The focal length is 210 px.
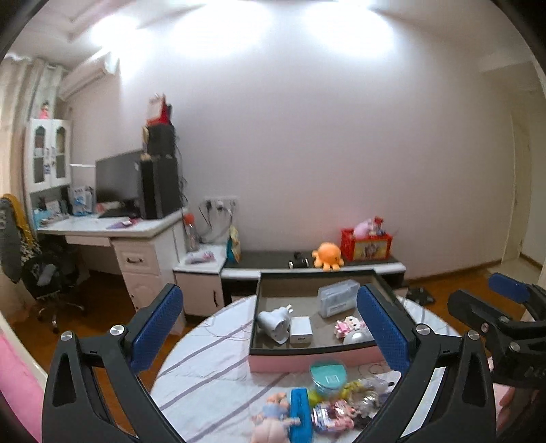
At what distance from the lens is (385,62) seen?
110.1 cm

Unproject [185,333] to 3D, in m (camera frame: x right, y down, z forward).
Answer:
(-0.530, 0.709, 1.157)

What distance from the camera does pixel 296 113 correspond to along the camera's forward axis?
4.159 ft

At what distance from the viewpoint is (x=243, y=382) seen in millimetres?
247

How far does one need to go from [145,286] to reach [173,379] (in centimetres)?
98.2

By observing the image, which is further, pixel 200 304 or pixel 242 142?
pixel 242 142

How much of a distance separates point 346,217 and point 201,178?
106.3 centimetres

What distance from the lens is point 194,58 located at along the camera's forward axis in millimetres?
1154

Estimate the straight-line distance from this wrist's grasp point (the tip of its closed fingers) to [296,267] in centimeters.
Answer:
111.9

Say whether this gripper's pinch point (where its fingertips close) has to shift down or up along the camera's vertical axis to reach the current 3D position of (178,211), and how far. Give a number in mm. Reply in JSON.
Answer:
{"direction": "up", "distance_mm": 119}

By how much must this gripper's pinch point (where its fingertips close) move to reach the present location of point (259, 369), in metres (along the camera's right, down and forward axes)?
(-0.013, 0.187, 0.135)

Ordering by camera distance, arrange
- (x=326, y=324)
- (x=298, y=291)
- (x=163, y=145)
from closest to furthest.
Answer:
1. (x=326, y=324)
2. (x=298, y=291)
3. (x=163, y=145)

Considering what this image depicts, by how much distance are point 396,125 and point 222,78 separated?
1.328m

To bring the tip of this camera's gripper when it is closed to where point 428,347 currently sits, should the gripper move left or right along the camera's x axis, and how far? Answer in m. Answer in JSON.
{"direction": "right", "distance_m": 0.057}

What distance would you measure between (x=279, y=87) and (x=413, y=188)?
1267 mm

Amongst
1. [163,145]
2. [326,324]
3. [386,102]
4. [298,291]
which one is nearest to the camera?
[326,324]

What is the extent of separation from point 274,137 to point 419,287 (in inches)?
69.96

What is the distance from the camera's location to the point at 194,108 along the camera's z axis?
4.153 ft

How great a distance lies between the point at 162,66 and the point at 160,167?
94.9cm

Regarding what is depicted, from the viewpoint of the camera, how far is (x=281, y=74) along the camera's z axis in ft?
3.907

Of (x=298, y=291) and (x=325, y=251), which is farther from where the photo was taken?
(x=325, y=251)

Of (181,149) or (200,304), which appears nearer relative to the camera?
(200,304)

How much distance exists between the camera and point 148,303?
1065mm

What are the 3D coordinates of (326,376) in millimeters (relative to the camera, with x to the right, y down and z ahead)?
(77, 201, 218)

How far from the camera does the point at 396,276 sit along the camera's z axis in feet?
3.769

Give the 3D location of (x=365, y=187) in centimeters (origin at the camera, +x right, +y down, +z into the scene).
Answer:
(70.5, -26.7, 138.1)

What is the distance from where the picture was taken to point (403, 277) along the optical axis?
114.8 centimetres
